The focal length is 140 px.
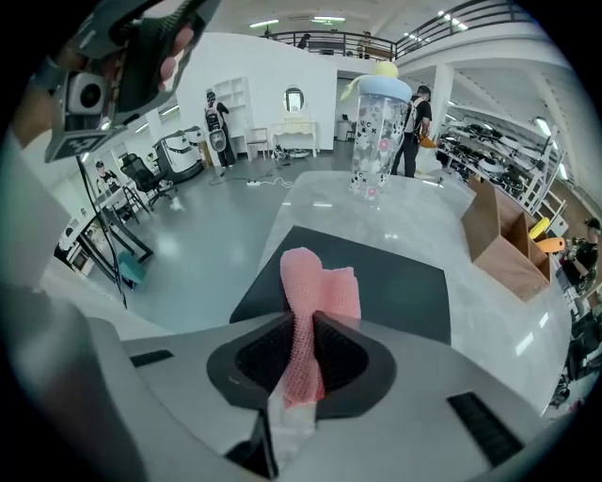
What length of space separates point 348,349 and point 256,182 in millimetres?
2549

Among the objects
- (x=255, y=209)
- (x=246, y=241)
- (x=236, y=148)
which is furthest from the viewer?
(x=236, y=148)

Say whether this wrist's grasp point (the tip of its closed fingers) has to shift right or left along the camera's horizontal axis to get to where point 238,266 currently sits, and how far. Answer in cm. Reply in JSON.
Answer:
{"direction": "left", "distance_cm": 59.8}

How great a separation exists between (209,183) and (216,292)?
7.541ft

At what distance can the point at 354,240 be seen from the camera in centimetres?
20.2

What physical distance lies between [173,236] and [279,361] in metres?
2.233

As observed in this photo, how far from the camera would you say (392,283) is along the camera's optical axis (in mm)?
136

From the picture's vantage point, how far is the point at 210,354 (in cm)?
4.6

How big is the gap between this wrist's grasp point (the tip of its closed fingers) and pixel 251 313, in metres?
0.046

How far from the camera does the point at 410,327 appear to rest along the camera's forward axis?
0.104 meters

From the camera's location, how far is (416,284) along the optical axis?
0.132 meters

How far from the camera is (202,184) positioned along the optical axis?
2.375 metres

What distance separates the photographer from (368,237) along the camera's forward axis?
0.672ft

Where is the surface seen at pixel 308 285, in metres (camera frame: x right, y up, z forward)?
(0.004, -0.035, 0.111)

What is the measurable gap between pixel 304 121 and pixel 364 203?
3.630 m

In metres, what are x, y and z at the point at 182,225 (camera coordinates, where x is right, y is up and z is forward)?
(-1.672, 0.240, 1.636)

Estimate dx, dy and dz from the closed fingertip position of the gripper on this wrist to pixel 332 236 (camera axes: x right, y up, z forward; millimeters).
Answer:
(47, 61, 80)

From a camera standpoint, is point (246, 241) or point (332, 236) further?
point (246, 241)

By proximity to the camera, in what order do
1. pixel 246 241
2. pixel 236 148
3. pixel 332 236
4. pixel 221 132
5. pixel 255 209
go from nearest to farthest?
pixel 332 236 < pixel 246 241 < pixel 255 209 < pixel 221 132 < pixel 236 148

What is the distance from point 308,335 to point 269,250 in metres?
0.122

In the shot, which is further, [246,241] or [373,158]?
[246,241]

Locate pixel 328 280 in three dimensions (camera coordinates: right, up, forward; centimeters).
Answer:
(2.3, -3.3, 12.0)

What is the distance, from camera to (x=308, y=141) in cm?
296.7

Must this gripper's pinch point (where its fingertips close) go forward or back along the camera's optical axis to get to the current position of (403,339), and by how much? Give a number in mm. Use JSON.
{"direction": "back", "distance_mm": 51}

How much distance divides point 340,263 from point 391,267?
0.062 meters

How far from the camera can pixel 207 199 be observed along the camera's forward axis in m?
1.993

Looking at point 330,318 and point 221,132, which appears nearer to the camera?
point 330,318
